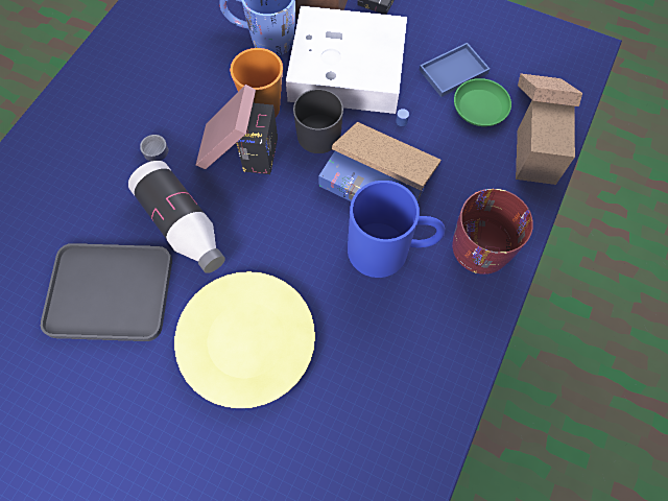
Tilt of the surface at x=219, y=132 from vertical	35°
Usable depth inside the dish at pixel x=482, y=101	1.2 centimeters
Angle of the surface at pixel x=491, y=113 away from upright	90°
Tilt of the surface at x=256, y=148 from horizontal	89°
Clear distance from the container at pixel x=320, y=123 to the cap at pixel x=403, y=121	7.9 centimeters
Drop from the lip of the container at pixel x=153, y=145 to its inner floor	1.1 centimeters
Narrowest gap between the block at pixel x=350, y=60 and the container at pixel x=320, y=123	1.8 centimeters
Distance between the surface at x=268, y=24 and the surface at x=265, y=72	6.7 centimeters
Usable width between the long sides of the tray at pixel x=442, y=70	5.2 centimeters
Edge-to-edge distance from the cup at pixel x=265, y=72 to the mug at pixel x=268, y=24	5.4 centimeters
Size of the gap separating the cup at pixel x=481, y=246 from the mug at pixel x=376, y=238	1.7 centimeters
